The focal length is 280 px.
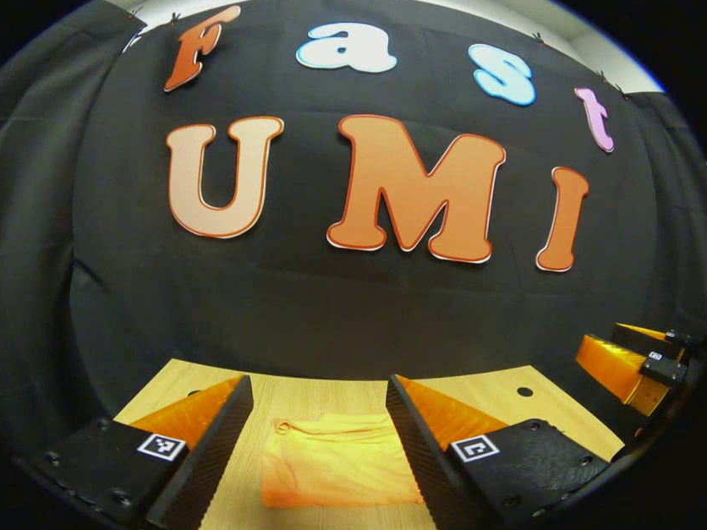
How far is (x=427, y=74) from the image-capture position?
0.444 metres

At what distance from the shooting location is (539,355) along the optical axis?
682 mm

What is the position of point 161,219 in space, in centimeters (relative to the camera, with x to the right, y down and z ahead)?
(-40.3, -11.3, 46.0)

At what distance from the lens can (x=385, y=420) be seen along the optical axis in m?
0.492

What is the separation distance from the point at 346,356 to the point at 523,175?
2.112 ft

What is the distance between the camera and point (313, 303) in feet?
1.802

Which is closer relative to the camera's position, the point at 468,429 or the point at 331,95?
the point at 468,429

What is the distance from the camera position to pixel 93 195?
40.3cm

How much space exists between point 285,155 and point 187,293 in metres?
0.390

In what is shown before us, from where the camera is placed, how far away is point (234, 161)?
452 mm

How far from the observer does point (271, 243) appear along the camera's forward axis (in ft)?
1.634

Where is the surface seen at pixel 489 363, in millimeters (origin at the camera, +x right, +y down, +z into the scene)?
(394, 310, 654)

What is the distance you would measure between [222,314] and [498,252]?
0.634 meters

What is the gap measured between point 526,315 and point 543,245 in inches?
8.54

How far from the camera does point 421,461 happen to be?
0.082 m

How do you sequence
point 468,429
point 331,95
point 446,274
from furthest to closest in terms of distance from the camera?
point 446,274 > point 331,95 > point 468,429

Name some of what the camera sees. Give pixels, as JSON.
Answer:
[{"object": "orange shirt", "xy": [337, 471]}]

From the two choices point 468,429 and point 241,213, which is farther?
point 241,213
